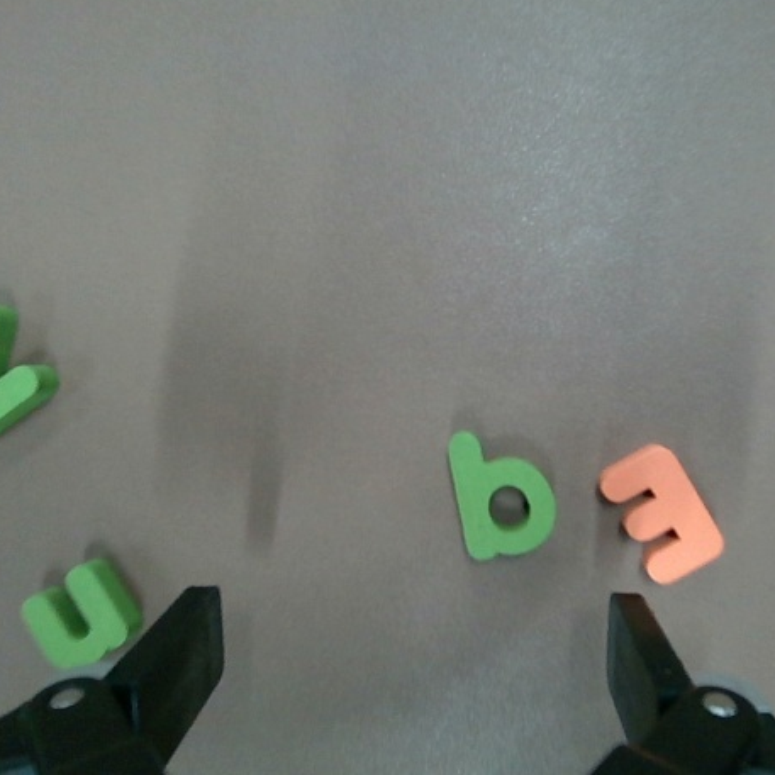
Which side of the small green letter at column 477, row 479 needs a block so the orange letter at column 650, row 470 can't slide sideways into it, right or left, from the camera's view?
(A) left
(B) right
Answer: (B) right
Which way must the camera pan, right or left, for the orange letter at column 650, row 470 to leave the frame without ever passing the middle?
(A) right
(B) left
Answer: (B) left
